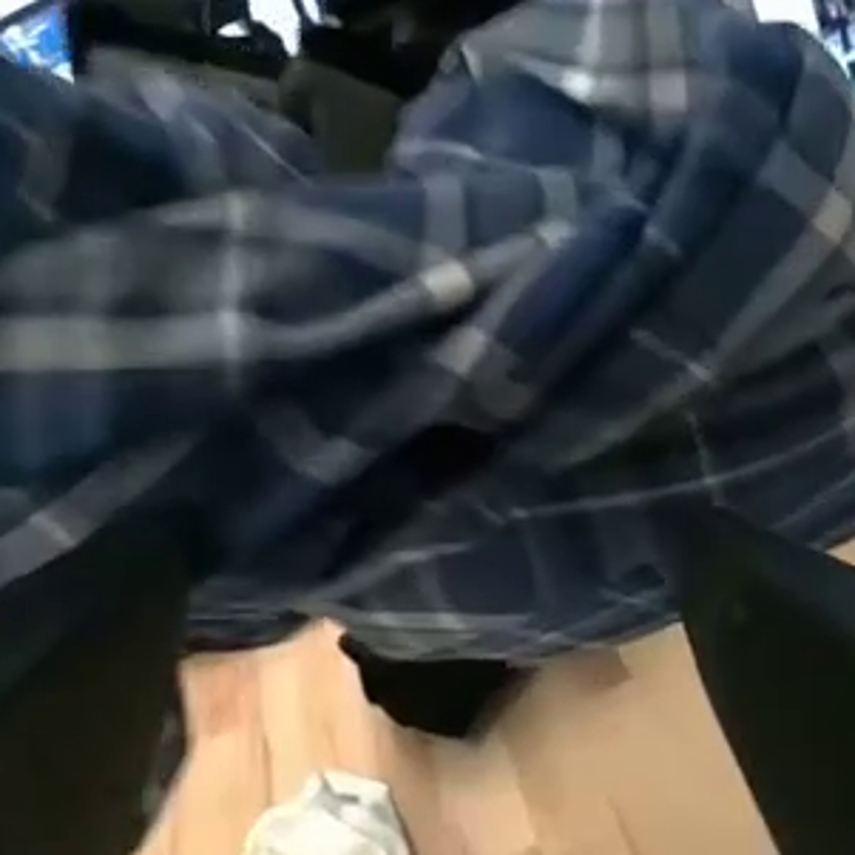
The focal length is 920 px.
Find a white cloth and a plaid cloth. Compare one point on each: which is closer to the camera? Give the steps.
White cloth: at (325, 845), depth ≈ 50.1 cm
Plaid cloth: at (558, 313), depth ≈ 10.6 cm
Depths: 10.6 < 50.1
Answer: plaid cloth
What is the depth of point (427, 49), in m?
0.240
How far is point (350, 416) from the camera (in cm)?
10.6
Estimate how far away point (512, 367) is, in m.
0.107
